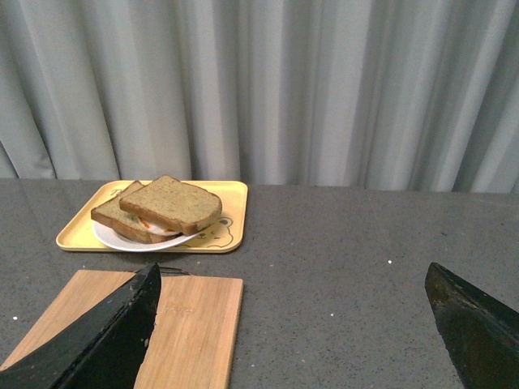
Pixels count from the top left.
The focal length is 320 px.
Laterally, the bamboo cutting board seen at [191, 342] lies away from the gripper tips by 8.5 cm left.
The axial distance from the jaws to the bamboo cutting board seen at [191, 342] is 15.7 cm.
In the gripper frame, the vertical correction needed to align with the bamboo cutting board seen at [191, 342] is 25.3 cm down.
